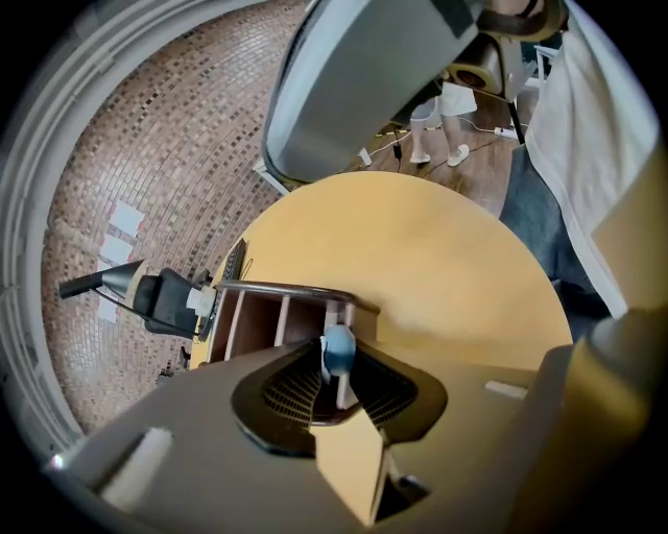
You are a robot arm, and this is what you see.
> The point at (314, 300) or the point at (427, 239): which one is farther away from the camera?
the point at (427, 239)
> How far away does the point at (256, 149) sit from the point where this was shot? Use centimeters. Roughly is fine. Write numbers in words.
one hundred twenty-five centimetres
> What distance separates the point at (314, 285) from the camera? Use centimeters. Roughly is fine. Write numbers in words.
twenty-five centimetres
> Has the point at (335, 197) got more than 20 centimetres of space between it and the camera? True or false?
true
